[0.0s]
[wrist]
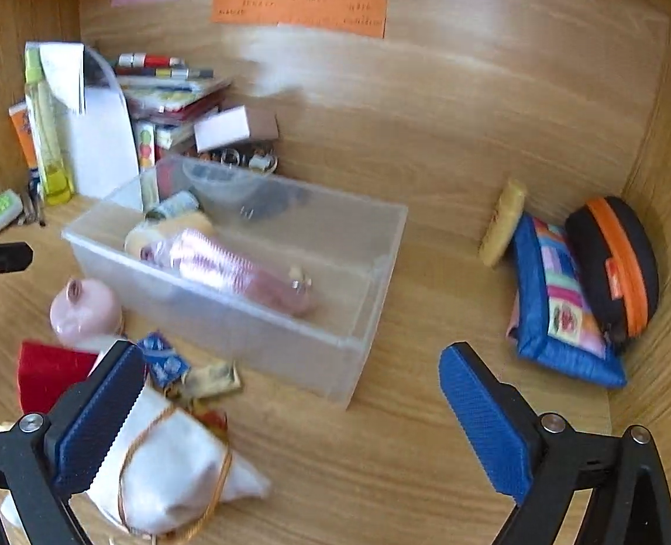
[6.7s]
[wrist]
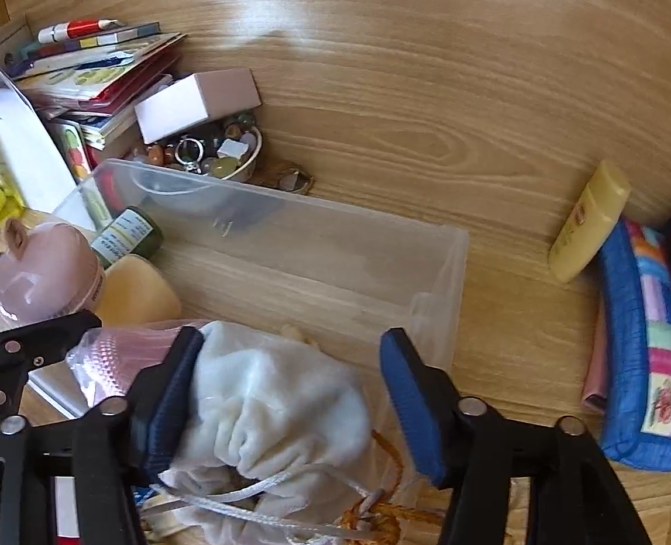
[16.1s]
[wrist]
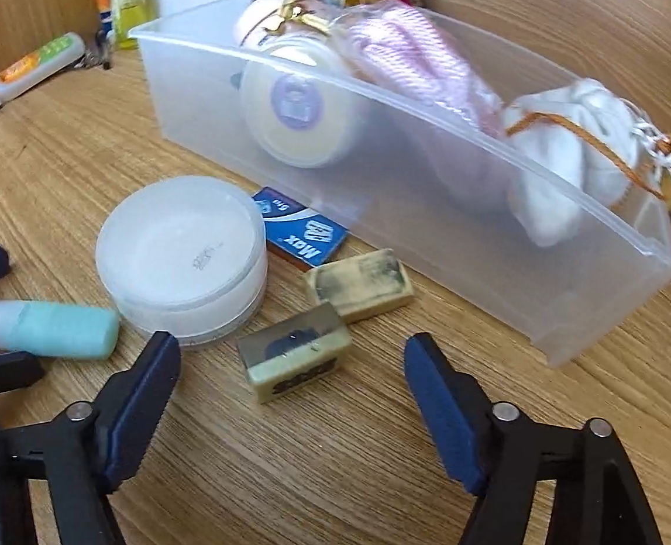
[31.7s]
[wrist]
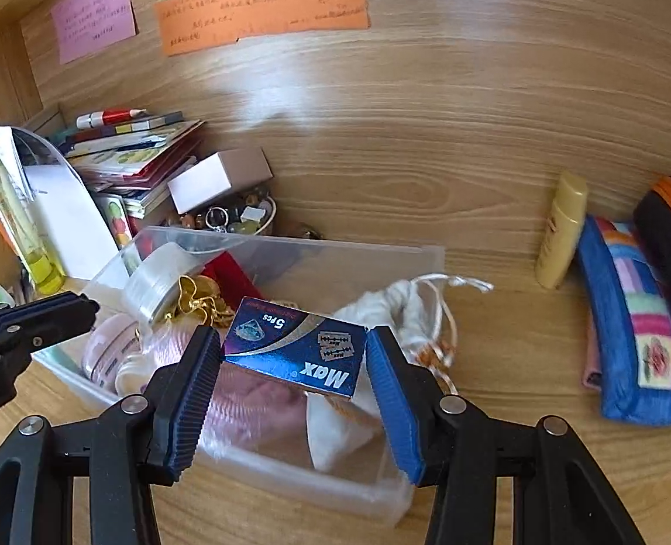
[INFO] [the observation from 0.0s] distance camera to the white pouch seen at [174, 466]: 5.5 inches.
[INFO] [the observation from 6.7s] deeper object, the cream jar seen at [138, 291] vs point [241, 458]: The cream jar seen at [138, 291].
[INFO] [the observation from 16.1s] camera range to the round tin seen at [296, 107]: 4.8 inches.
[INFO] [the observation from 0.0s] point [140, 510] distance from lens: 5.2 inches.
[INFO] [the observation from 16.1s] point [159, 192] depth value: 5.0 inches.
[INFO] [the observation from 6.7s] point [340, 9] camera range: 7.8 inches.
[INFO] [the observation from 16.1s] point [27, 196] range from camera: 6.1 inches.
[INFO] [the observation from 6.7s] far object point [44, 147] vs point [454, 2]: Point [44, 147].
